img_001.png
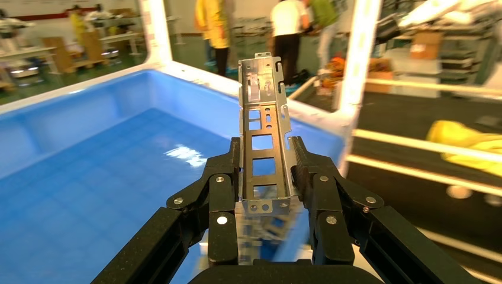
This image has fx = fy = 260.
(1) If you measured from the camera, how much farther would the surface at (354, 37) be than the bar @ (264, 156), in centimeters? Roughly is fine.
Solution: 25cm
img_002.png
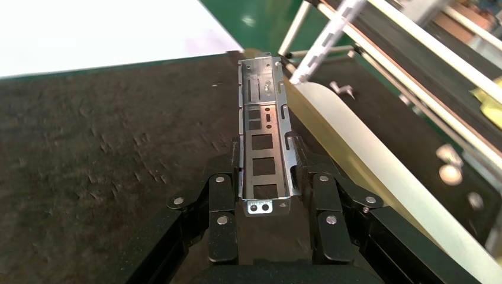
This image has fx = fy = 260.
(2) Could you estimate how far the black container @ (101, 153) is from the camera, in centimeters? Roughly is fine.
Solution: 22cm
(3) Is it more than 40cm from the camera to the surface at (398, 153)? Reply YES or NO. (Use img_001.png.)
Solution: YES
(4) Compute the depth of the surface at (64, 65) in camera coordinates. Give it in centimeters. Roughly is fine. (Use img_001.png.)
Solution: 367cm
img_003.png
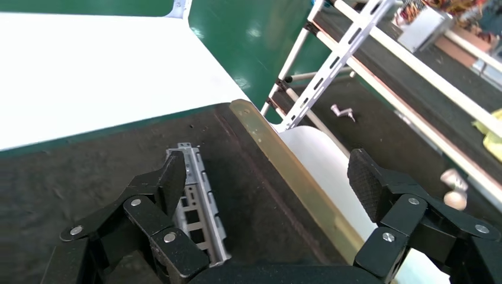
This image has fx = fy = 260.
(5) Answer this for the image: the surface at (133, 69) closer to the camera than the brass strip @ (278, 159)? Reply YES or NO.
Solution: NO
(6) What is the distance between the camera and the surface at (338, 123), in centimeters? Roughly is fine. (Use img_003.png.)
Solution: 119cm
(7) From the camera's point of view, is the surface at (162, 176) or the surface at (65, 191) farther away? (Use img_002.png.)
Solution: the surface at (162, 176)
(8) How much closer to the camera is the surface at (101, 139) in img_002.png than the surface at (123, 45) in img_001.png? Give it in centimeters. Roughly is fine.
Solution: 404cm
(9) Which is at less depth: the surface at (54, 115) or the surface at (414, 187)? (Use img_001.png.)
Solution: the surface at (54, 115)
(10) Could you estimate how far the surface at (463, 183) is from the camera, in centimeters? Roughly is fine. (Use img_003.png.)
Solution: 115cm
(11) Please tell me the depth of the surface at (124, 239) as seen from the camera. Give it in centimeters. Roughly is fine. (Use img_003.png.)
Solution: 10cm
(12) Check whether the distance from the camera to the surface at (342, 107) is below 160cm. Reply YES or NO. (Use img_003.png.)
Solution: YES
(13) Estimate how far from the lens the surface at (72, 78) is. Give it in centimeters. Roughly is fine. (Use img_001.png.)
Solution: 364cm
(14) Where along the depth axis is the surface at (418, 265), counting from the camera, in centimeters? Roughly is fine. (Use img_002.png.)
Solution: 8cm
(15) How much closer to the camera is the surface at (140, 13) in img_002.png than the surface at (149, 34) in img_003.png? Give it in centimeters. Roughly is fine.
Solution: 6cm
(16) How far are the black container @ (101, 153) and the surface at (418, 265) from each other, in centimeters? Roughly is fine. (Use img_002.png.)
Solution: 23cm
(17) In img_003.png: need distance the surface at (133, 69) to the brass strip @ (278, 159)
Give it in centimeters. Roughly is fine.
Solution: 27cm
